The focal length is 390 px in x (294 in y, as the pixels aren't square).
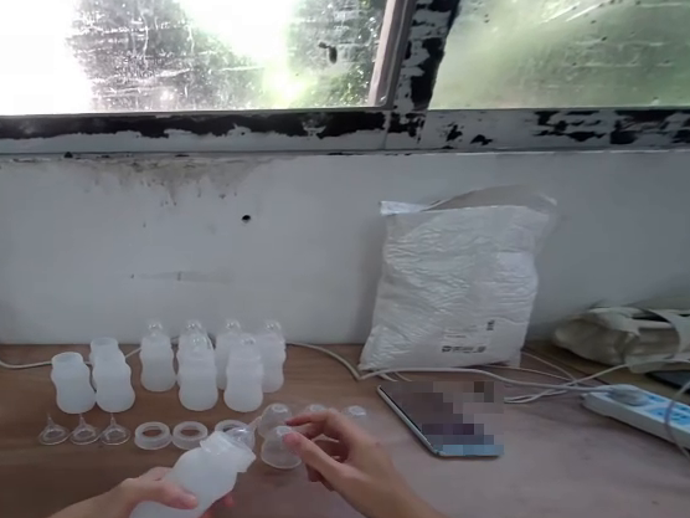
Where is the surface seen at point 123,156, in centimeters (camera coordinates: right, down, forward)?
(-31.7, -20.9, 56.8)

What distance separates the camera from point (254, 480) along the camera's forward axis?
35.4cm

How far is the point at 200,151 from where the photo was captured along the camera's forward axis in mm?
646

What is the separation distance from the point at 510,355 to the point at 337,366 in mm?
249

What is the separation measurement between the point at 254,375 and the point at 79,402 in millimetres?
237

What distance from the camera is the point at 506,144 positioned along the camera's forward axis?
2.790ft

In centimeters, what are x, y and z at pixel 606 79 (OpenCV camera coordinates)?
(35.2, -33.3, 88.2)

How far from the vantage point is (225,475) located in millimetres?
254

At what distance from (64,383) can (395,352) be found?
487mm

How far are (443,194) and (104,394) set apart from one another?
0.64 metres

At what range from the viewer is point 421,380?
0.65 metres

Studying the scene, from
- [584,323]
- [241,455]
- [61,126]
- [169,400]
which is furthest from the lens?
[584,323]

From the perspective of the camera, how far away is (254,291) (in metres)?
0.68

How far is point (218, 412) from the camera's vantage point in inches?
17.96

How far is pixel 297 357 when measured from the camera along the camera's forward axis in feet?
2.27

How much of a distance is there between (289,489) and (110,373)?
27.4 centimetres

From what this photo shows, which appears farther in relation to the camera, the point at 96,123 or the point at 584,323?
the point at 584,323

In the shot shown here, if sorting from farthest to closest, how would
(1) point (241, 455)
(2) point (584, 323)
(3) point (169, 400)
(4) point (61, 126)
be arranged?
(2) point (584, 323), (4) point (61, 126), (3) point (169, 400), (1) point (241, 455)

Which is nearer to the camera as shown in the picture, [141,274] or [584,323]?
[141,274]

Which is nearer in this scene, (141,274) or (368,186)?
(141,274)

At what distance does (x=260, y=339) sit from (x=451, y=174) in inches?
17.48

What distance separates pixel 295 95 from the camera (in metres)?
5.58

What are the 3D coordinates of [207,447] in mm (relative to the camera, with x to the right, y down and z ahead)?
(-91, 185, 255)
